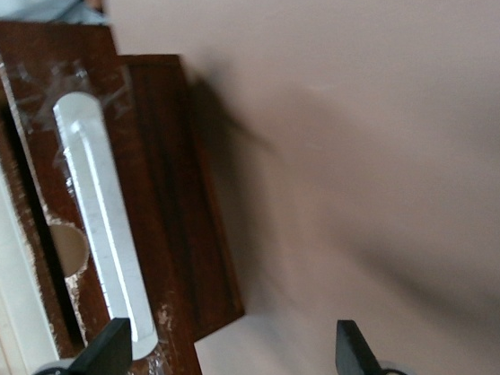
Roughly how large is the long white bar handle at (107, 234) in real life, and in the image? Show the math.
Actual size ≈ 20.6 cm
Endpoints: (73, 92), (138, 358)
Apparent size = √((138 - 73)² + (358 - 92)²) = 274 px
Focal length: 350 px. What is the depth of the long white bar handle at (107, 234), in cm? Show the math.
Depth = focal length · actual size / apparent size = 350 · 20.6 / 274 = 26.3 cm
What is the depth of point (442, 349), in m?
0.23
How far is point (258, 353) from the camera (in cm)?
47.6
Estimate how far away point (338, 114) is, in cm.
24.7
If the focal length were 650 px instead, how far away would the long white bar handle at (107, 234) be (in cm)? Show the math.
Depth = focal length · actual size / apparent size = 650 · 20.6 / 274 = 48.9 cm
